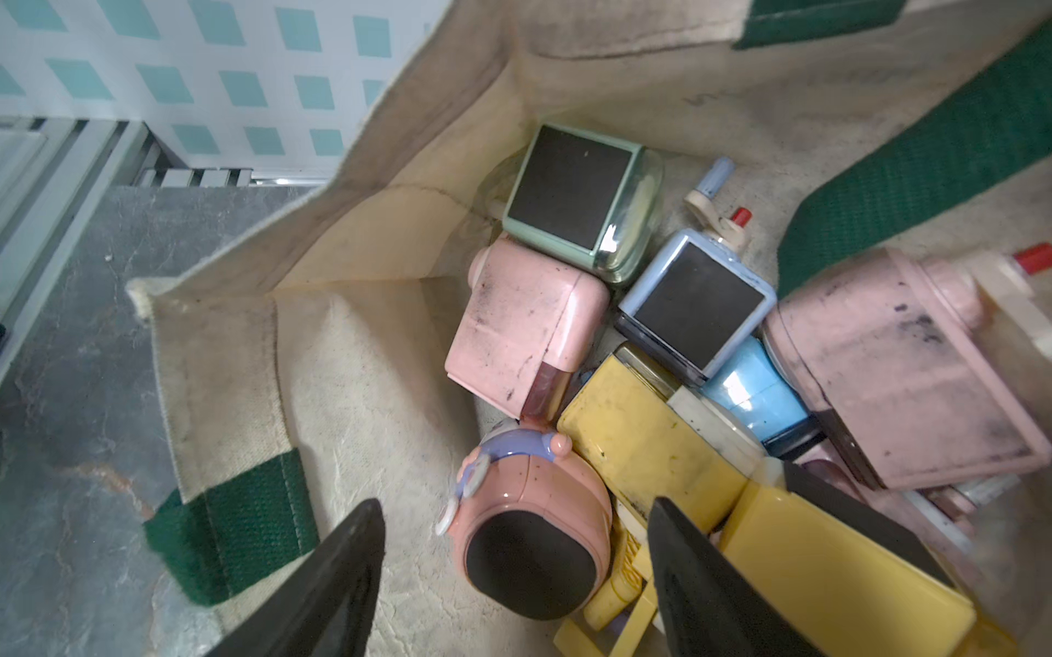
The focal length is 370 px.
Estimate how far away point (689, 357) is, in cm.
17.0
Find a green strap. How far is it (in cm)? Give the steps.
Pixel: (224, 539)
Edge pixels: (218, 485), (252, 583)
Size in the image = sqrt((252 - 218)^2 + (583 - 485)^2) = 104 px
Physical size: about 3.5 cm
Depth = focal length * physical size / size in the image = 370 * 3.5 / 104 = 12.5 cm
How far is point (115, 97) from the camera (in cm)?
32.4
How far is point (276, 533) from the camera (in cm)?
13.1
